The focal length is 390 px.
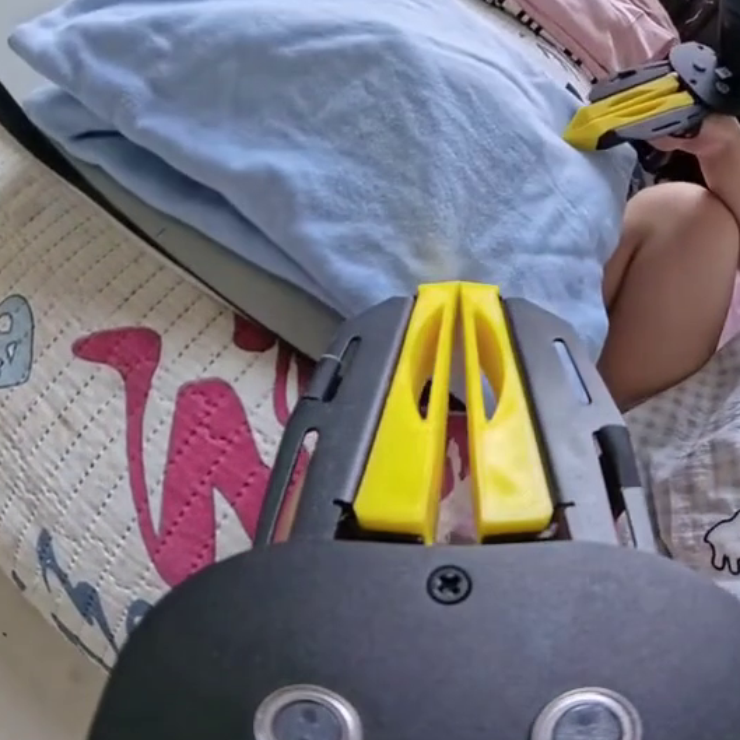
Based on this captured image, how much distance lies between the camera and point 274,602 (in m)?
0.054

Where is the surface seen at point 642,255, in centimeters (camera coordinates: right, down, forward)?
(28.4, -11.0, 33.1)

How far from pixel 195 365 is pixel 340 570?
123 mm

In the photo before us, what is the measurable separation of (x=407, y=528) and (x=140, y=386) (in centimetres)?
12.4

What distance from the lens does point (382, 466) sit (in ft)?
0.249

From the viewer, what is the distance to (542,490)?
0.066 metres

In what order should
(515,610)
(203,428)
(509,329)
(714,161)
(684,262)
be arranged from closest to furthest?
(515,610) → (509,329) → (203,428) → (714,161) → (684,262)

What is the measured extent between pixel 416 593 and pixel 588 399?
5.4cm

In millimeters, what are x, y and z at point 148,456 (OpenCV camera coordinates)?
(-84, 35, 140)

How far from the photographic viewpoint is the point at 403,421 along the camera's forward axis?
82 millimetres

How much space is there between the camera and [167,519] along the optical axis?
13.5cm

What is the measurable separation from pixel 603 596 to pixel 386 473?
4.3 cm

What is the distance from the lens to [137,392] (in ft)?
0.474

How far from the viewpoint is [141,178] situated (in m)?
0.142

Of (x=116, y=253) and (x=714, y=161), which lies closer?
(x=116, y=253)

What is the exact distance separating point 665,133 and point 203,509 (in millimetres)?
331

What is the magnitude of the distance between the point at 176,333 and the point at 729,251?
47.1 cm

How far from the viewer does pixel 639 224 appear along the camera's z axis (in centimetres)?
33.0

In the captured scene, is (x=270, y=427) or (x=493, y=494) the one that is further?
(x=270, y=427)

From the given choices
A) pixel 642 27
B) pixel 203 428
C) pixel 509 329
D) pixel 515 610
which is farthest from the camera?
pixel 642 27

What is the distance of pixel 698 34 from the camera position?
51.7cm

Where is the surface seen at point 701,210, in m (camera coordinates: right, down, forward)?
(0.334, -0.148, 0.278)

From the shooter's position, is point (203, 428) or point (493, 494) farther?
point (203, 428)
